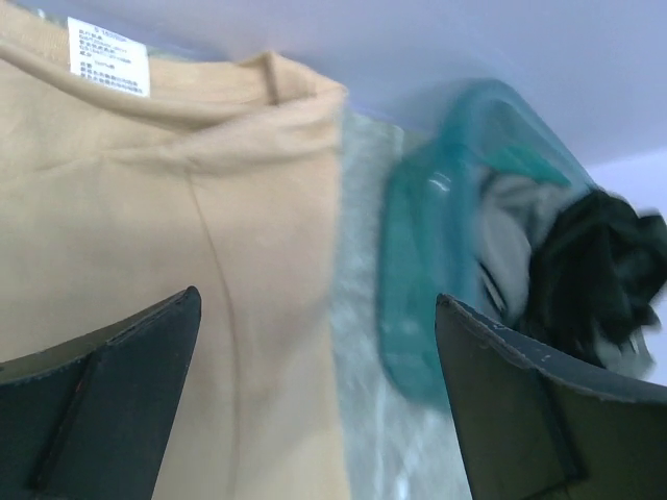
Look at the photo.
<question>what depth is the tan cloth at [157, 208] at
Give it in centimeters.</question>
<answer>18.9</answer>
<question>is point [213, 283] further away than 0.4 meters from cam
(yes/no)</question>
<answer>no</answer>
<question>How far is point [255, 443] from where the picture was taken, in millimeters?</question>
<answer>211</answer>
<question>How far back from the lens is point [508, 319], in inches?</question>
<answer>14.5</answer>
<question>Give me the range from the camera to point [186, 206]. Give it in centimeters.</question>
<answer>19.9</answer>
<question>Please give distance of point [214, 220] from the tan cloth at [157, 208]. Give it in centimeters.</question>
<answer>2.9</answer>
